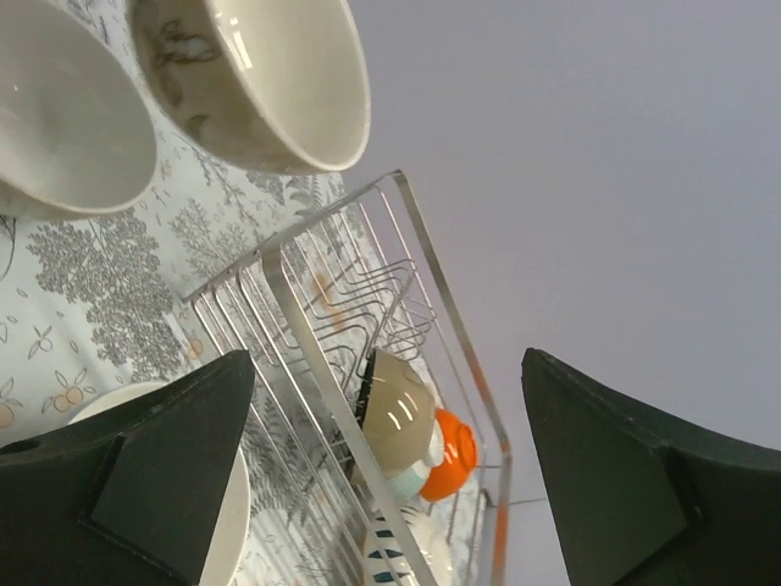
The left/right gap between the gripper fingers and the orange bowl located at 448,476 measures 0.066 m to the right.
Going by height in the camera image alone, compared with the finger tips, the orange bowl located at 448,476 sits lower.
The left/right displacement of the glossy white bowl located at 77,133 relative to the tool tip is 0.185 m to the left.
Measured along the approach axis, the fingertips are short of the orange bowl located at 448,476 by 0.114 m.
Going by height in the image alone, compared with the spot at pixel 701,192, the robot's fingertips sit lower.
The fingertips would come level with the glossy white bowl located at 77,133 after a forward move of 0.173 m.
